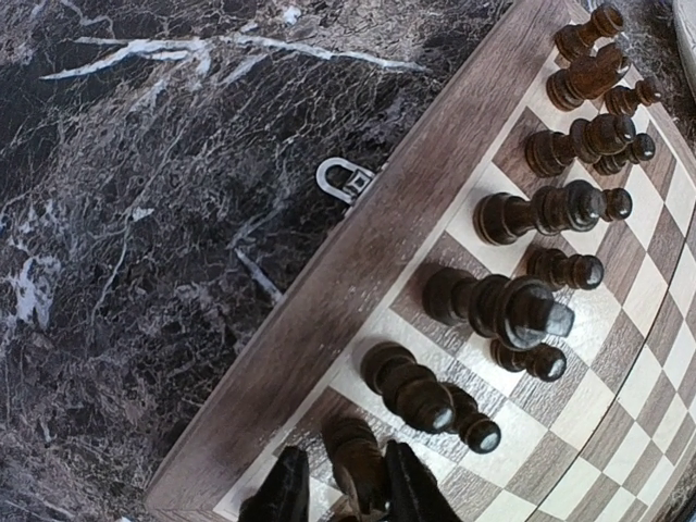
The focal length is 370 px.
How far do I need to slide sideways to line up with the board at (358, 272)? Tell me briefly.
=> 0.003 metres right to line up with the board at (358, 272).
Looking down the gripper's axis, how far ahead of the tips is the board at (358, 272)? Tell me briefly.
=> It's 0.039 metres.
